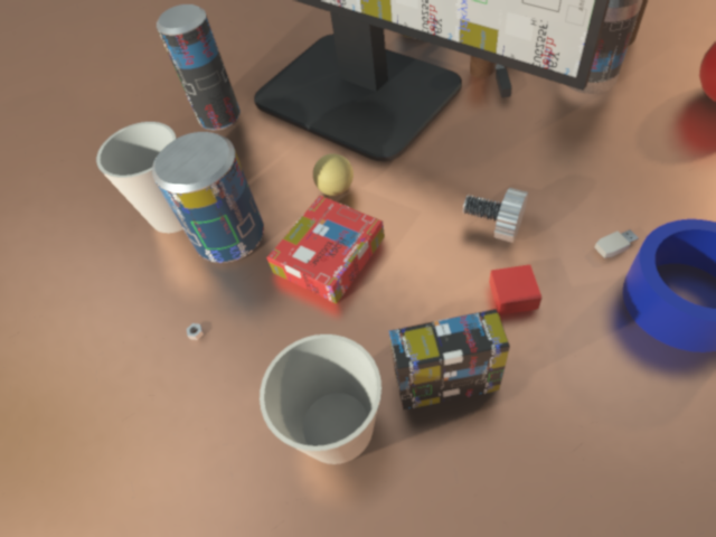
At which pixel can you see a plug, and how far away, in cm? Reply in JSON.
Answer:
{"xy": [615, 243], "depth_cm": 49.3}

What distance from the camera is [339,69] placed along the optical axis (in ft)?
2.193

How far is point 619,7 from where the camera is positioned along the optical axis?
0.540 m

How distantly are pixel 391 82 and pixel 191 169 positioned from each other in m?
0.304

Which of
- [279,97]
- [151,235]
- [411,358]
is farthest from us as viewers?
[279,97]

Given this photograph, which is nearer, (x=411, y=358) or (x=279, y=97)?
(x=411, y=358)

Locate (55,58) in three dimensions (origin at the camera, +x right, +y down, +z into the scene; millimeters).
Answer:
(-447, -310, 802)

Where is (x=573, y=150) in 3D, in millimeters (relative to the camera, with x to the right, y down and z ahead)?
(229, -125, 577)

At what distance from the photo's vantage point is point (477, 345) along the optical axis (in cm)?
37.5

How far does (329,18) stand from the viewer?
2.557 ft

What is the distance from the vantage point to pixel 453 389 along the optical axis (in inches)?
16.48

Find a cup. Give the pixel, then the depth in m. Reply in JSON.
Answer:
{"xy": [322, 397], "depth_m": 0.445}

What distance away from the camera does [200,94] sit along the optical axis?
2.023 ft

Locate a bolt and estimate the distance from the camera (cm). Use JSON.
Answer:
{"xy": [500, 212], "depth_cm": 48.7}

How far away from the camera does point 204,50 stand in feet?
1.904

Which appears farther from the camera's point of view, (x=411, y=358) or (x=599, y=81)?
(x=599, y=81)

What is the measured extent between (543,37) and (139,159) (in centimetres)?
40.3

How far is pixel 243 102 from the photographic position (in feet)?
2.264

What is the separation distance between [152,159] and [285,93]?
7.69 inches

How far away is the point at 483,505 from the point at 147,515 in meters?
0.251
